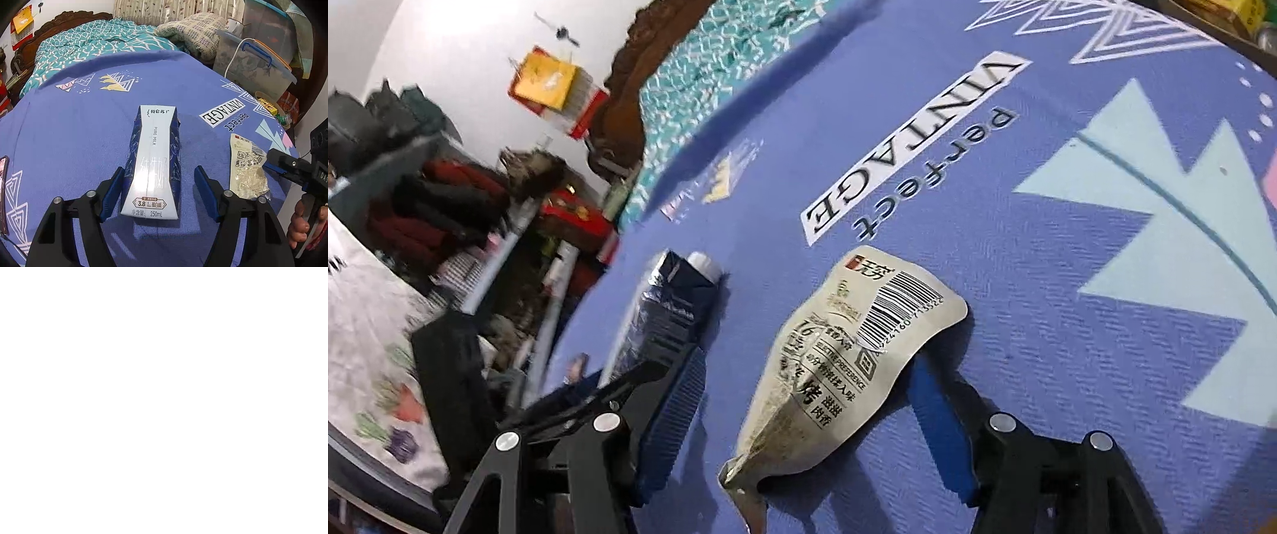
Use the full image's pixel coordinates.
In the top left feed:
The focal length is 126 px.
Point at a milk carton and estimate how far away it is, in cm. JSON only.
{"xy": [155, 164], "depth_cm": 10.5}
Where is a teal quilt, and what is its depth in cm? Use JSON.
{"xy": [92, 47], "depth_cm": 60.0}
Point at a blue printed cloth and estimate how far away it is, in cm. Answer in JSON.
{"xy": [72, 134], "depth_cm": 17.1}
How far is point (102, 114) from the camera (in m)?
0.204
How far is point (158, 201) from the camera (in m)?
0.087
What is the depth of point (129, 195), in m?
0.090
